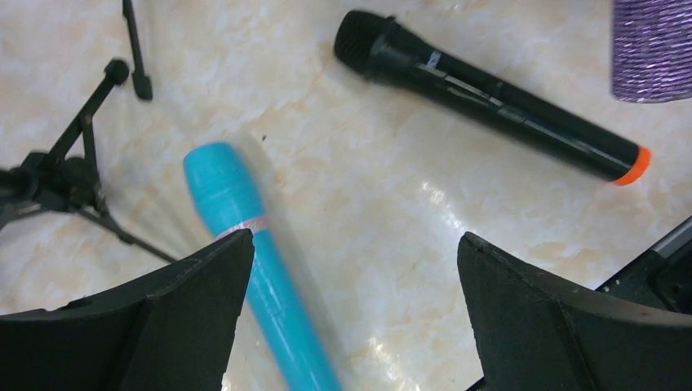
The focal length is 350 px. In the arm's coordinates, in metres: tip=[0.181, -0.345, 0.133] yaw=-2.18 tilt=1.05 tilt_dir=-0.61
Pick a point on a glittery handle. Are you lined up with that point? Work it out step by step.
Glittery handle: pixel (652, 28)
Spot straight below the gripper: (350, 250)
Gap right in the picture ≈ 0.121 m
Gap up in the picture ≈ 0.085 m
Picture right, in the arm's axes = (cos(yaw), sin(yaw)) = (cos(-2.18), sin(-2.18)) = (-0.572, -0.820)
Picture up, in the arm's axes = (-sin(yaw), cos(yaw)) = (0.820, -0.572)
Move = gap right · picture right + gap up · picture up = 0.121 · (-0.572, -0.820) + 0.085 · (0.820, -0.572) = (0.000, -0.148) m
Goal = tip + move = (0.181, -0.345) + (0.000, -0.148) = (0.181, -0.493) m
Length of the move = √(0.000² + (-0.148)²) = 0.148 m
Lined up (within 0.02 m)? 0.148 ≥ 0.02, so no
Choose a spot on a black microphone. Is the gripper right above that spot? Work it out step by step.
Black microphone: pixel (378, 48)
Spot straight below the gripper: (350, 250)
Gap right in the picture ≈ 0.019 m
Gap up in the picture ≈ 0.141 m
Picture right, in the arm's axes = (cos(yaw), sin(yaw)) = (cos(-2.18), sin(-2.18)) = (-0.572, -0.820)
Picture up, in the arm's axes = (-sin(yaw), cos(yaw)) = (0.820, -0.572)
Move = gap right · picture right + gap up · picture up = 0.019 · (-0.572, -0.820) + 0.141 · (0.820, -0.572) = (0.105, -0.096) m
Goal = tip + move = (0.181, -0.345) + (0.105, -0.096) = (0.286, -0.441) m
Length of the move = √(0.105² + (-0.096)²) = 0.142 m
Lined up (within 0.02 m)? 0.142 ≥ 0.02, so no
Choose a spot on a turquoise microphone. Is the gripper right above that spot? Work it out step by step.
Turquoise microphone: pixel (224, 193)
Spot straight below the gripper: (350, 250)
Gap right in the picture ≈ -0.083 m
Gap up in the picture ≈ 0.035 m
Picture right, in the arm's axes = (cos(yaw), sin(yaw)) = (cos(-2.18), sin(-2.18)) = (-0.572, -0.820)
Picture up, in the arm's axes = (-sin(yaw), cos(yaw)) = (0.820, -0.572)
Move = gap right · picture right + gap up · picture up = -0.083 · (-0.572, -0.820) + 0.035 · (0.820, -0.572) = (0.076, 0.048) m
Goal = tip + move = (0.181, -0.345) + (0.076, 0.048) = (0.257, -0.297) m
Length of the move = √(0.076² + 0.048²) = 0.090 m
Lined up (within 0.02 m)? 0.090 ≥ 0.02, so no
